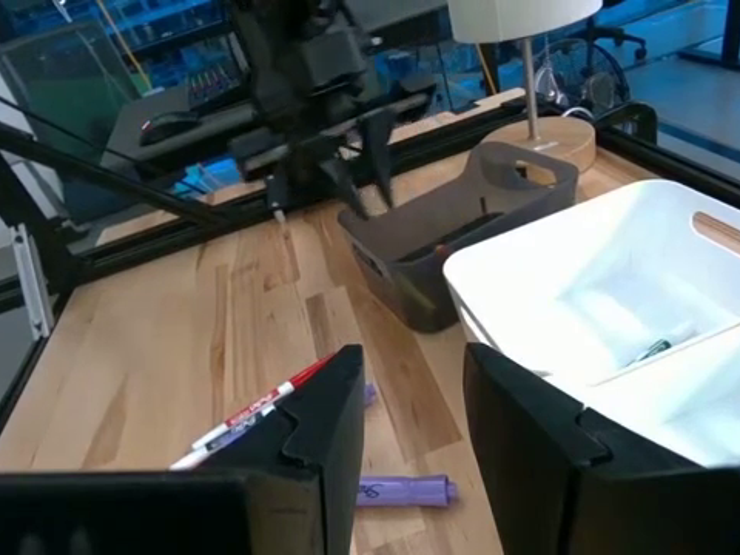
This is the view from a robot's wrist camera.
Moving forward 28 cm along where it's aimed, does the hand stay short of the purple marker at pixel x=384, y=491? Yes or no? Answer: no
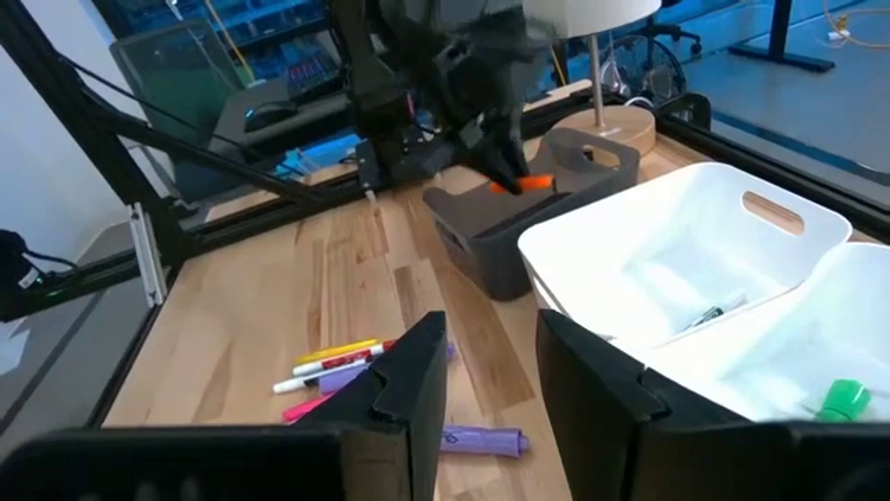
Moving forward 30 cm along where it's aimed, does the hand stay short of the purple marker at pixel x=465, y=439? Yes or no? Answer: no
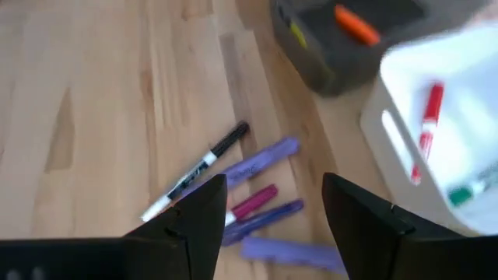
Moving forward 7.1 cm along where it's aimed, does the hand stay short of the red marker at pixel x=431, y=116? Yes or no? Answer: yes
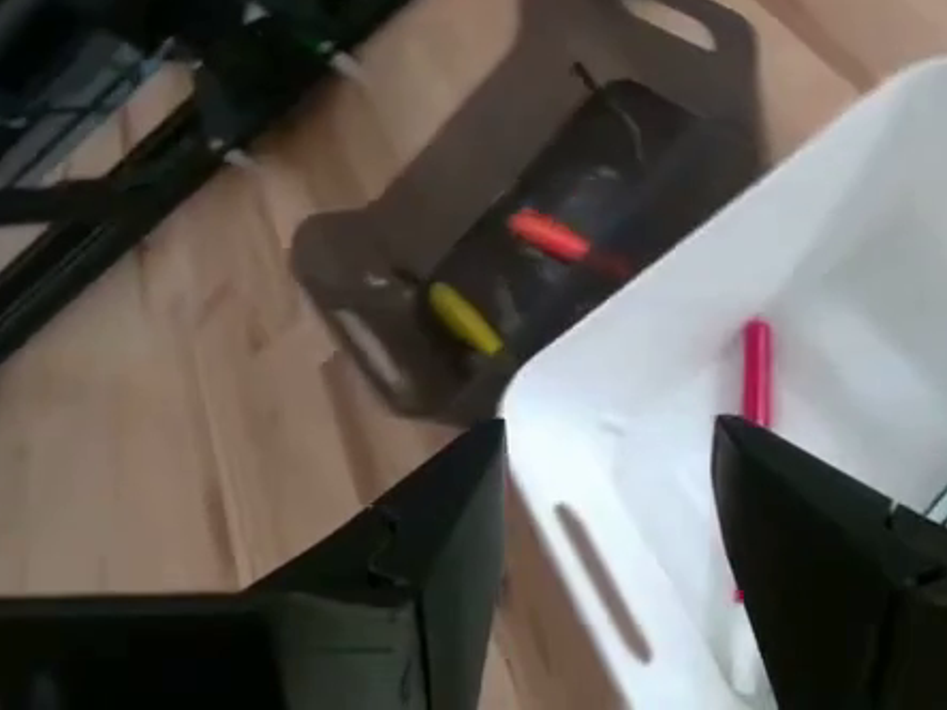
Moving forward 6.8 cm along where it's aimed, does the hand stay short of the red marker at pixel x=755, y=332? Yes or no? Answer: yes
